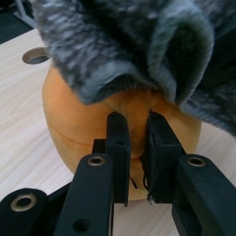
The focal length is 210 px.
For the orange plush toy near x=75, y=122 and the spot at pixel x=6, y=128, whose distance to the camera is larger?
spot at pixel x=6, y=128

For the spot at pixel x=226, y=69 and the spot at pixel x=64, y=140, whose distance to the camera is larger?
spot at pixel x=64, y=140

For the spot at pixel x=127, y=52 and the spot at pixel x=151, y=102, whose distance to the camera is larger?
spot at pixel x=151, y=102

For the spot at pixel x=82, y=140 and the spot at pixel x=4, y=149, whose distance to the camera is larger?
spot at pixel x=4, y=149

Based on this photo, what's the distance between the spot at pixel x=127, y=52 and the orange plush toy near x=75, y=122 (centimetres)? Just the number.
4.7

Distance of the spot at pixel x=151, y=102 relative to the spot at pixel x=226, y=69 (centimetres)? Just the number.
3.6

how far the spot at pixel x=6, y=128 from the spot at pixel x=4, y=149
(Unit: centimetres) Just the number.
3.2

